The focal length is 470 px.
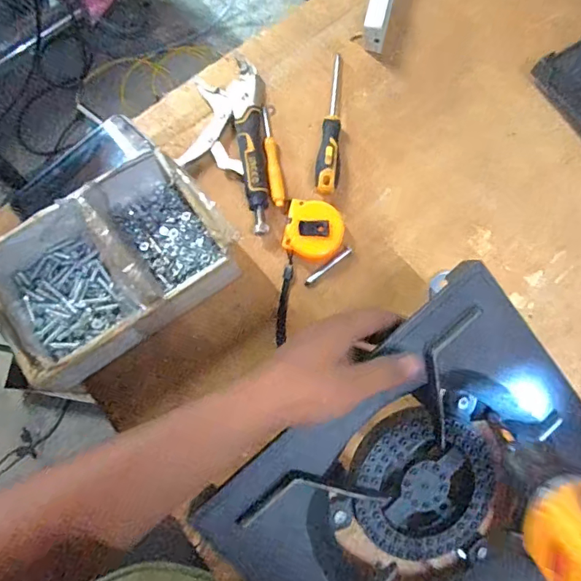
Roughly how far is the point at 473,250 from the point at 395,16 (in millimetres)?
325

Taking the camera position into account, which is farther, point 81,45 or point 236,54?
point 81,45

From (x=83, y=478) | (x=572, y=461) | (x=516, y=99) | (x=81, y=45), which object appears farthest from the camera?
(x=81, y=45)

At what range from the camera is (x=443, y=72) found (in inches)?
22.62

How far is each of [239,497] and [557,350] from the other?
36.6 centimetres

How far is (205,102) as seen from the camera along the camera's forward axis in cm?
58.1

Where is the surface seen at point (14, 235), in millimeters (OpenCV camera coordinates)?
(-275, -56, 477)

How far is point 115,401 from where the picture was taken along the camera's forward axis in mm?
507

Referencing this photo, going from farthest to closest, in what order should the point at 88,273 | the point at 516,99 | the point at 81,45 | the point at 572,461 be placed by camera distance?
the point at 81,45 > the point at 516,99 > the point at 88,273 > the point at 572,461

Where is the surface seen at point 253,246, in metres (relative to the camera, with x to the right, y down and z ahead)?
(-0.042, -0.049, 0.528)

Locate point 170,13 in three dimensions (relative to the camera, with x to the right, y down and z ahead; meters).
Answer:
(-0.387, -0.896, 1.504)

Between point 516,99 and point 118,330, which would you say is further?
point 516,99

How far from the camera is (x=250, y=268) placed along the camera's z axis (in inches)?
20.65

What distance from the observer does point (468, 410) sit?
16.69 inches

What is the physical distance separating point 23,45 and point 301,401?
150.6 centimetres

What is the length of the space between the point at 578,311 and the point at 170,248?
45.8cm

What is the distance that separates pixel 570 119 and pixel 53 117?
4.912ft

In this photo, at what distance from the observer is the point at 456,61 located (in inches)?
22.70

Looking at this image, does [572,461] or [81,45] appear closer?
[572,461]

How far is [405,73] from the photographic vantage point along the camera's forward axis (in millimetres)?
578

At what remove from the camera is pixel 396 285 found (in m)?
0.527

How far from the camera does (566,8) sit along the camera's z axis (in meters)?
0.588

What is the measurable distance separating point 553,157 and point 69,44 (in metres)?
1.438
